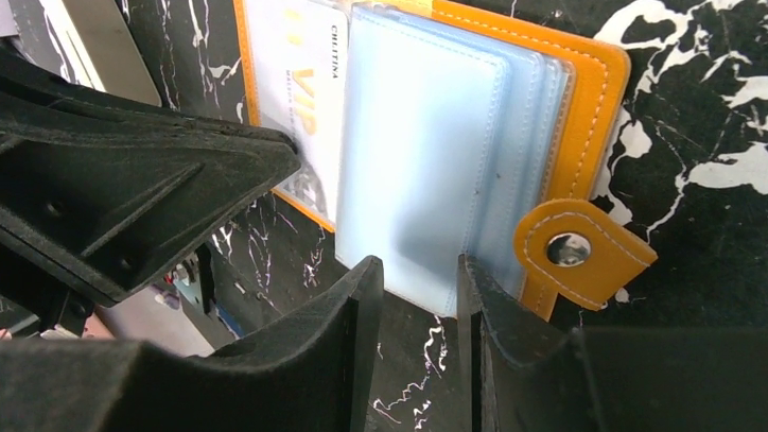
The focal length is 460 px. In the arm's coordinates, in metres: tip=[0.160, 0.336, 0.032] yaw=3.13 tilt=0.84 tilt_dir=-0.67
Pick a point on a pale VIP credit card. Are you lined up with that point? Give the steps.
Pale VIP credit card: pixel (298, 22)
Going straight down, the gripper lands at: (432, 256)
Offset right in the image: about -0.058 m
Offset up in the image: about 0.073 m
Image right, in the arm's axes = (cos(yaw), sin(yaw)) = (cos(3.13), sin(3.13)) = (-1.000, 0.012)
Image up, in the arm's axes = (-sin(yaw), cos(yaw)) = (-0.012, -1.000)
Move = offset right * image right + offset up * image up = -0.058 * (-1.000, 0.012) + 0.073 * (-0.012, -1.000) = (0.057, -0.074) m
Target = tip + move = (0.160, 0.336) + (0.057, -0.074) = (0.217, 0.262) m
Length of the move = sqrt(0.057^2 + (-0.074)^2) = 0.093 m
Lined up (within 0.02 m)? 0.093 >= 0.02, so no
